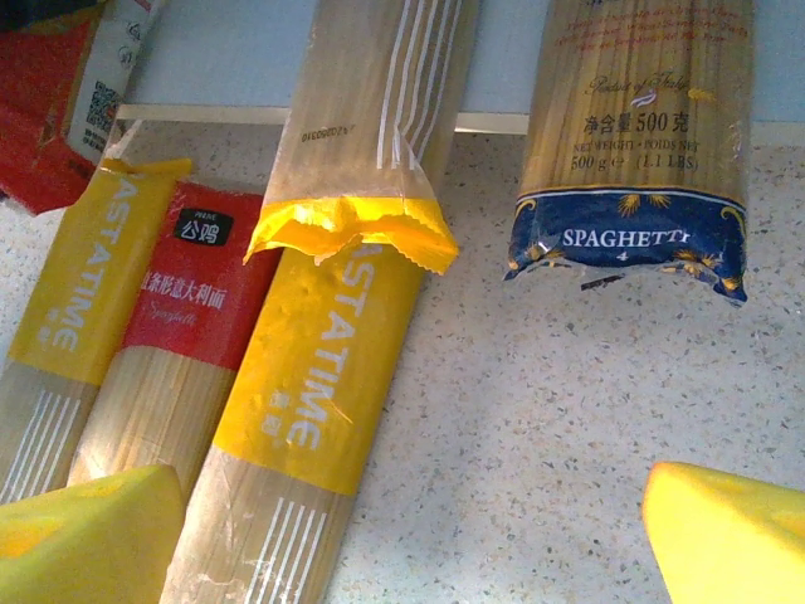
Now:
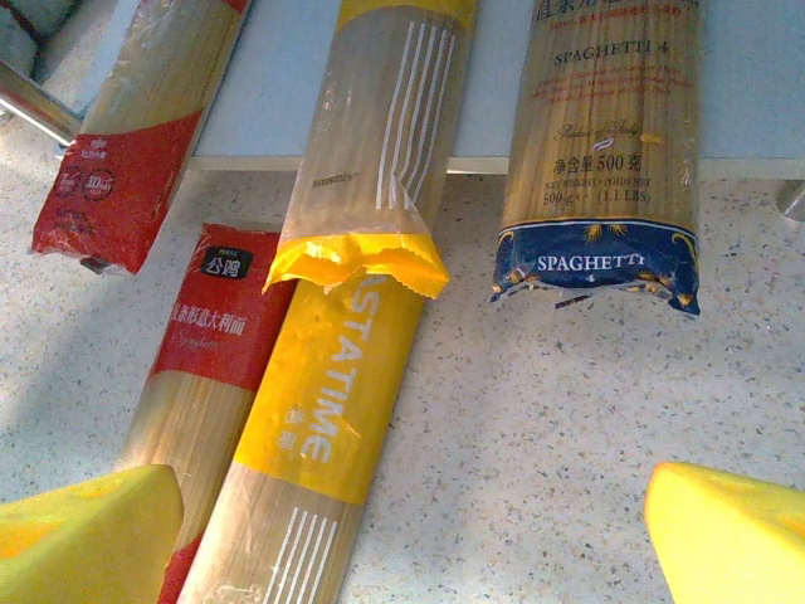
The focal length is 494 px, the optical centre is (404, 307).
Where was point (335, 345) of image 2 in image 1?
[325, 321]
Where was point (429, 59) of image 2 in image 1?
out of view
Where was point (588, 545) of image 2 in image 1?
[596, 541]
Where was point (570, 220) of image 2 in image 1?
[602, 189]
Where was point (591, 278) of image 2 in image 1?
[624, 256]
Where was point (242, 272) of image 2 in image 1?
[221, 238]
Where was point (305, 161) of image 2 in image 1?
[292, 111]
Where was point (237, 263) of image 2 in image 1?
[215, 228]
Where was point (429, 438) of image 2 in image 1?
[427, 424]
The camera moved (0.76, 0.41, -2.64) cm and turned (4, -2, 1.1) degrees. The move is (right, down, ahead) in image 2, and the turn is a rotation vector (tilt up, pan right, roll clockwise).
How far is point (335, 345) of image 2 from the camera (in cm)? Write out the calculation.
In image 1: (325, 321)
Lens distortion: small
With the camera's turn undone = (325, 321) rotated by (-4, 2, -1.1) degrees = (343, 357)
Disparity in y = 357 − 345 = 12 px
Pixels from centre = 357 − 307 = 50 px
Depth = (focal length × move down − pixels from centre × move ahead) ÷ disparity = (494 × 0.41 − 50 × (-2.64)) ÷ 12 = (202.54 − (-132)) ÷ 12 = 334.54 ÷ 12 = 27.9 cm
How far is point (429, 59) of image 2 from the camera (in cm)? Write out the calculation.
In image 1: out of view, so can't triangulate
Depth by eye ≈ 24.2 cm
